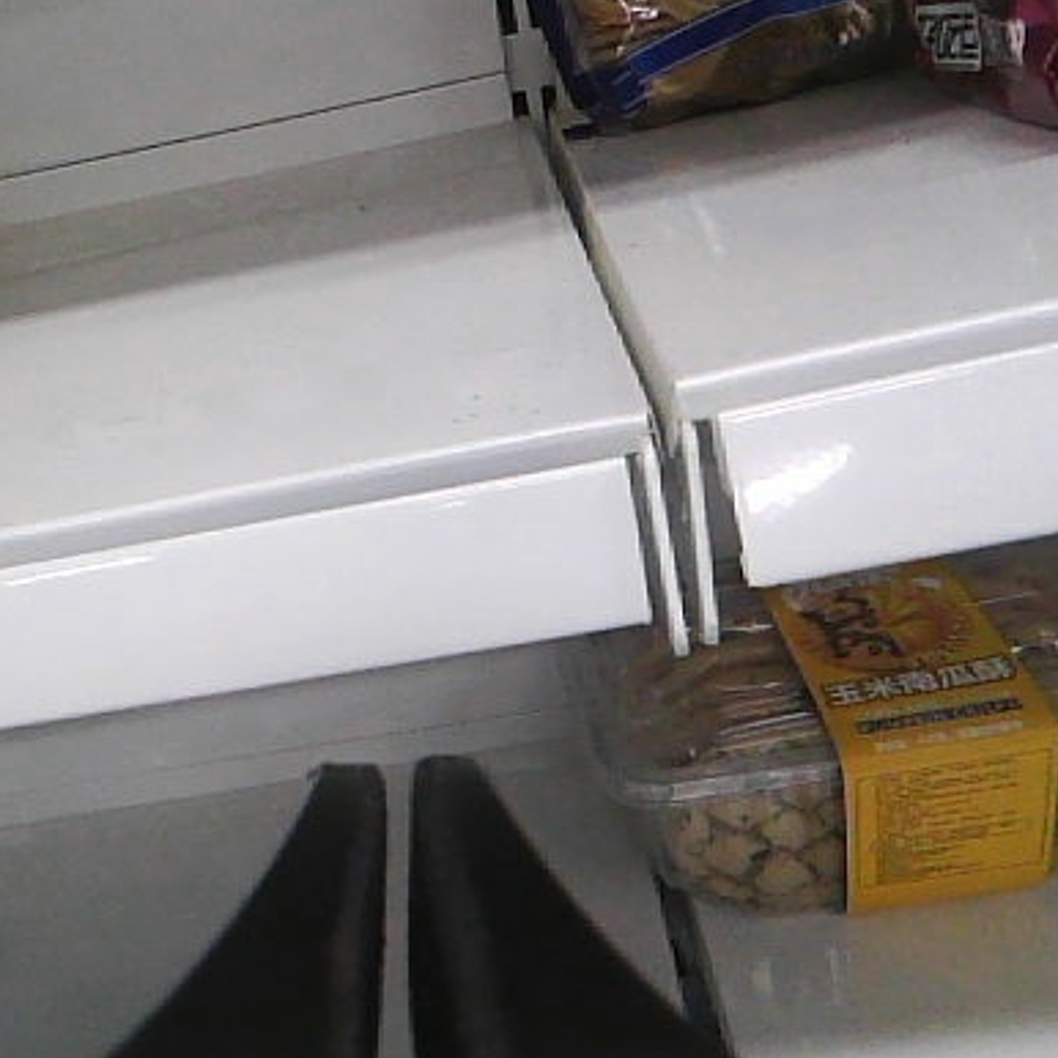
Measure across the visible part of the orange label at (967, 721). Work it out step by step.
Physical span ≈ 7.4 cm
Opposite edges: (839, 755), (1048, 700)
Span in the image = √((1048 − 839)² + (755 − 700)²) = 216 px
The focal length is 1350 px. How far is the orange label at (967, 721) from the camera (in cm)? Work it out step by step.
Depth = focal length × physical span / span in the image = 1350 × 7.4 / 216 = 46.2 cm
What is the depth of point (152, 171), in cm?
55.6
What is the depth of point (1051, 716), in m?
0.463
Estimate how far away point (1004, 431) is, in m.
0.209
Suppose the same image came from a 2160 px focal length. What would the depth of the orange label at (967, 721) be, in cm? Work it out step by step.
Depth = focal length × physical span / span in the image = 2160 × 7.4 / 216 = 74.0 cm
